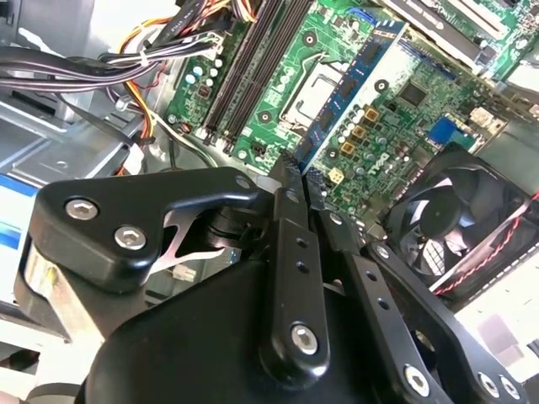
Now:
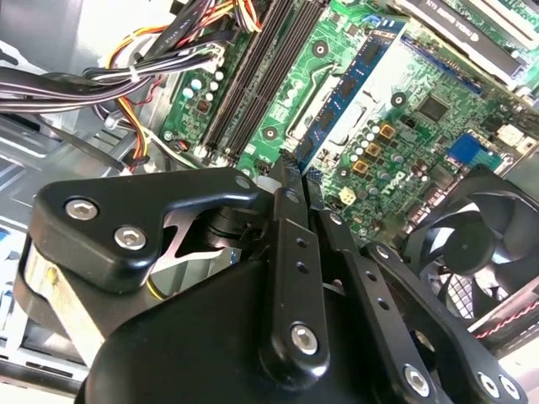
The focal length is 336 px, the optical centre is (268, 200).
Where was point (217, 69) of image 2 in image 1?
[217, 57]
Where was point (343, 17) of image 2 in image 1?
[329, 10]
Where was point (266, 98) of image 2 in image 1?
[261, 83]
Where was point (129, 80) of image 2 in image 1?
[139, 64]
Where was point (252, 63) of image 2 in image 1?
[248, 52]
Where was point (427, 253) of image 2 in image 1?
[407, 225]
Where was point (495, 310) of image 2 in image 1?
[459, 264]
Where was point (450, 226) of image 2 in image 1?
[427, 198]
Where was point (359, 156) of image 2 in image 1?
[346, 137]
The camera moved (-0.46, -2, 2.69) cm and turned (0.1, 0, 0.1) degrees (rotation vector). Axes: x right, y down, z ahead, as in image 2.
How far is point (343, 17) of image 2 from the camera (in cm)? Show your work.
Match in image 1: (329, 10)
Lens distortion: small
With the camera's turn undone = (329, 10) rotated by (-0.1, 0, -0.1) degrees = (329, 11)
Shift in x = 329 - 343 = -14 px
Pixels from centre = 329 - 268 = 61 px
Depth = (focal length * move right - pixels from centre * move ahead) / shift = (336 * (-0.46) - 61 * 2.69) / (-14) = (-154.56 - 164.09) / (-14) = -318.65 / (-14) = 22.8 cm
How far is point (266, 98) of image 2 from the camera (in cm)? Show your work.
Match in image 1: (261, 83)
Lens distortion: small
With the camera's turn undone = (261, 83) rotated by (-0.1, 0, -0.1) degrees = (261, 84)
Shift in y = 84 - 98 = -14 px
Pixels from centre = 84 - 200 = -116 px
Depth = (focal length * move down - pixels from centre * move ahead) / shift = (336 * (-2) - (-116) * 2.69) / (-14) = (-672 - (-312.04)) / (-14) = -359.96 / (-14) = 25.7 cm
